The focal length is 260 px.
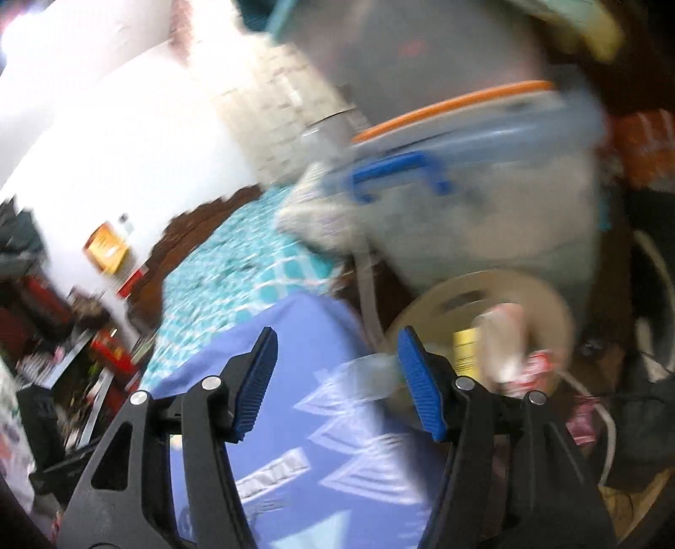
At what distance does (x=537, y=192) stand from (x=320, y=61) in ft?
1.17

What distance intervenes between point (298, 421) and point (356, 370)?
0.395 feet

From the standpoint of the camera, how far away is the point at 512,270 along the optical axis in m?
0.27

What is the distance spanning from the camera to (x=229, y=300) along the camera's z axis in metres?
0.97

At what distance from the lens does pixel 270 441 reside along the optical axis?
26.3cm

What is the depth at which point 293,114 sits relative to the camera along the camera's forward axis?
134.1 cm

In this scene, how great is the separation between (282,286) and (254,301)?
0.09m

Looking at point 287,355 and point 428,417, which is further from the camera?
point 287,355

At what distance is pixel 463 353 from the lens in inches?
10.40

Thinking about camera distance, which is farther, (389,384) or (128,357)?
(128,357)

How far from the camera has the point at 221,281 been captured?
135.3 centimetres

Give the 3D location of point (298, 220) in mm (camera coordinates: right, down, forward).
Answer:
(-90, -122, 606)

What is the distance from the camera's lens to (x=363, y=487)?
0.16m

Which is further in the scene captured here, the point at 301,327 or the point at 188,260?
the point at 188,260

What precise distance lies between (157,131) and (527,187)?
2.78 metres

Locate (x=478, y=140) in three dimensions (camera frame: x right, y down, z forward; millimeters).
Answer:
(125, -115, 184)

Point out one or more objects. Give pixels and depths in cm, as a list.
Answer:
- bin (557, 304): 19.5 cm

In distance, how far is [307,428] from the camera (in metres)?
0.26
